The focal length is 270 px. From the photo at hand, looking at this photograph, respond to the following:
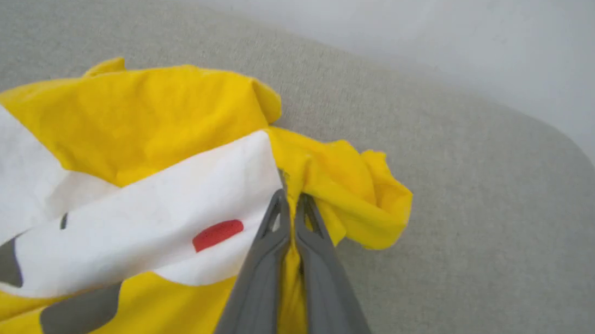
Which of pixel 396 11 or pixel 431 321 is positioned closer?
pixel 431 321

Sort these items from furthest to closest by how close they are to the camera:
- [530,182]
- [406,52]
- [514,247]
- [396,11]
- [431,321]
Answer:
1. [406,52]
2. [396,11]
3. [530,182]
4. [514,247]
5. [431,321]

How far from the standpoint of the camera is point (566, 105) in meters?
0.367

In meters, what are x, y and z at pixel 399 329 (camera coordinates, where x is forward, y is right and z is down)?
(0.167, 0.063, 0.101)

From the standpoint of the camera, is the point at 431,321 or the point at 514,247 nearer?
the point at 431,321

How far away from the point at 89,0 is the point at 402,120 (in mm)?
294

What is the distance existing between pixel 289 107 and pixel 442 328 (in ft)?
0.619

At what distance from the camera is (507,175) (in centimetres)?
24.8

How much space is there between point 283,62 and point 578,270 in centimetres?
31.9

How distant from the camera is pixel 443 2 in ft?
0.945

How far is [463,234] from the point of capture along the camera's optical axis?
0.208m

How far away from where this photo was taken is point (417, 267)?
7.34 inches

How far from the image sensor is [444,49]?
339mm

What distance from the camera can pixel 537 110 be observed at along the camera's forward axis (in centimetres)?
38.8

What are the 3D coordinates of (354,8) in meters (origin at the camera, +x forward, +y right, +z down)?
(0.318, 0.068, -0.190)

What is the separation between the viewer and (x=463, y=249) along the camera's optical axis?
0.664 feet

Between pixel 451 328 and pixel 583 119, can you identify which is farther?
pixel 583 119

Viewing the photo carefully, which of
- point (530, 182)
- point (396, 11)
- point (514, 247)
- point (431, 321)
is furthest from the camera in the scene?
point (396, 11)

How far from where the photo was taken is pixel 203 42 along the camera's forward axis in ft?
0.750

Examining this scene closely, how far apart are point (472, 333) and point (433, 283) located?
40 mm

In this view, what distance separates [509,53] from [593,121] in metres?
0.196

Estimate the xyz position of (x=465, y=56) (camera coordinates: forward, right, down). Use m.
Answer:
(0.341, 0.215, -0.142)

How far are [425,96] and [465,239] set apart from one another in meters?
0.138
